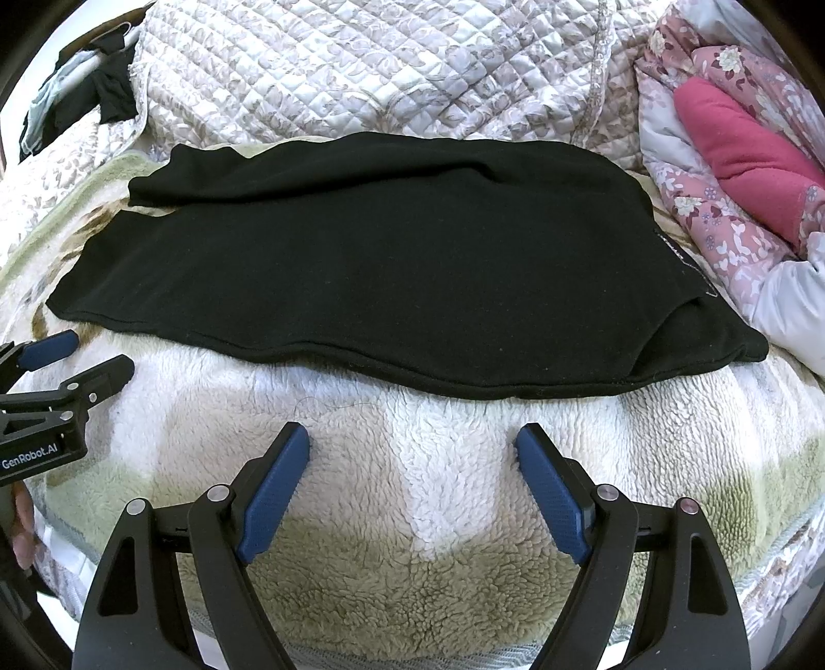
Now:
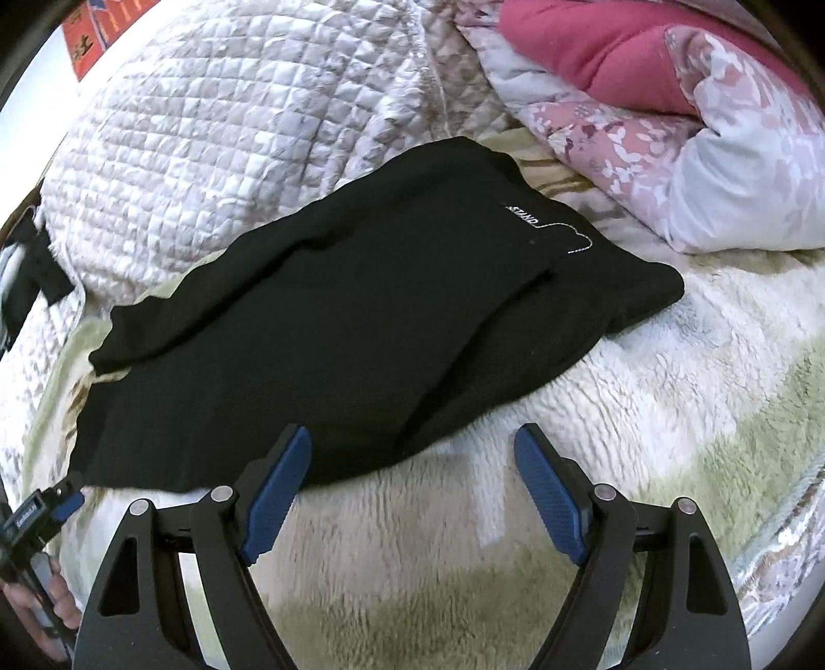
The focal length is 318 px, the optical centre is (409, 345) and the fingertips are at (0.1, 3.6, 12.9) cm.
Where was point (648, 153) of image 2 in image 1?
[755, 254]
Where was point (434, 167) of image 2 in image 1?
[595, 172]
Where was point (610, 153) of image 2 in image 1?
[728, 238]
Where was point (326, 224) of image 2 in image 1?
[497, 163]
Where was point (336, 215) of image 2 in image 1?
[512, 159]
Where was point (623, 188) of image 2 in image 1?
[729, 268]
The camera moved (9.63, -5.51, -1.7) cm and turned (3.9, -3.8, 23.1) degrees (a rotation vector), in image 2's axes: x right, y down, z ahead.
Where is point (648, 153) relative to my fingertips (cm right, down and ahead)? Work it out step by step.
Match in image 1: (755, 254)
Lens distortion: too large to triangulate
Depth ≈ 15.2 cm
Right of the camera ≈ 17.8 cm
Down from the camera ≈ -14.3 cm
From the fingertips = (right, down, depth) − fingertips = (17.8, -14.3, 15.2) − (0.1, 3.6, 12.9) = (17.7, -17.9, 2.3) cm
Would closing now pinch that exact spot? no
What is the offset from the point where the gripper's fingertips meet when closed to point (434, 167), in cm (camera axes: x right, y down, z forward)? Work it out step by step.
Match in image 1: (595, 172)
Lens distortion: too large to triangulate
Depth ≈ 25.4 cm
Right of the camera ≈ 2.3 cm
Down from the camera ≈ -16.2 cm
From the fingertips = (right, down, depth) − fingertips = (2.3, -16.2, 25.4) − (0.1, 3.6, 12.9) = (2.2, -19.8, 12.5) cm
Would closing now pinch that exact spot? no
